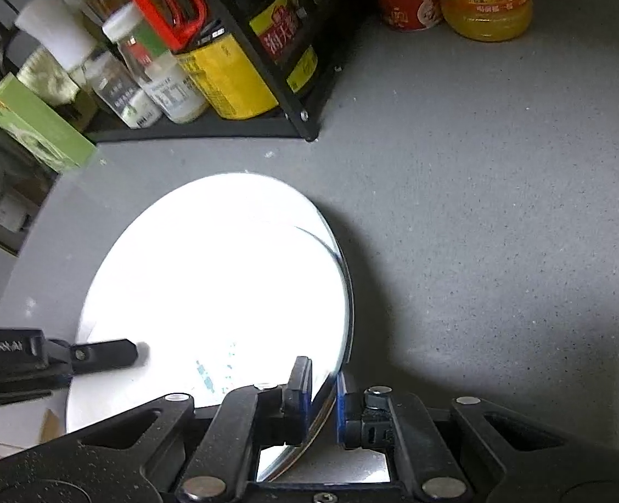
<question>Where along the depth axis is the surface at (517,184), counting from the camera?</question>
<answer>The depth is 0.221 meters.</answer>
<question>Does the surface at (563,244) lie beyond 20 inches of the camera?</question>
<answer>no</answer>
